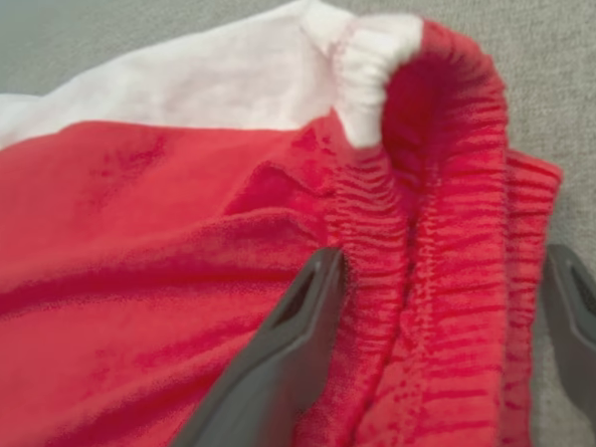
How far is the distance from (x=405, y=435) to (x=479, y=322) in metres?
0.022

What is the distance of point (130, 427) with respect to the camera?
109 millimetres

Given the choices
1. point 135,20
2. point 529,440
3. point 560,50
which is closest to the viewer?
point 529,440

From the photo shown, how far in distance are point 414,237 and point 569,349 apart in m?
0.038

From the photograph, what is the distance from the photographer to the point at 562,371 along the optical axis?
7.6 centimetres

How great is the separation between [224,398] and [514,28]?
0.111 metres

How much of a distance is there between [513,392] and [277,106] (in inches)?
4.17

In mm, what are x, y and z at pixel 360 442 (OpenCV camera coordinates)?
(11, 38, 85)

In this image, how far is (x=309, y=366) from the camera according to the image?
0.086 metres

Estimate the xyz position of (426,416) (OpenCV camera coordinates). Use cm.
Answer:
(2.1, 3.2, 8.0)

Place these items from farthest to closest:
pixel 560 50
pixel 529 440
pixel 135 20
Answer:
pixel 135 20
pixel 560 50
pixel 529 440

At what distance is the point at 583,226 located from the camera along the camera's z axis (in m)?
0.085

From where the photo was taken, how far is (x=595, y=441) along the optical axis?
6.8 cm

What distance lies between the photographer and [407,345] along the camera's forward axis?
3.57 inches

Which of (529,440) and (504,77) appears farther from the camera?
(504,77)

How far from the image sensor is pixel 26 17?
37.1 centimetres

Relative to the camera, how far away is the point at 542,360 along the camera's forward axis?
0.080 metres

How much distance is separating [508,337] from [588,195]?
0.107ft

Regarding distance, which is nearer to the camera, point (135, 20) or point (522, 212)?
point (522, 212)

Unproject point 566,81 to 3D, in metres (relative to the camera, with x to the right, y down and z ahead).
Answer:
(0.061, -0.033, 0.104)

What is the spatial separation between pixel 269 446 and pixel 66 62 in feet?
0.803

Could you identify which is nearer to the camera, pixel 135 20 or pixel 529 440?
pixel 529 440

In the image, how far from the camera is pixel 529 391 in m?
0.078
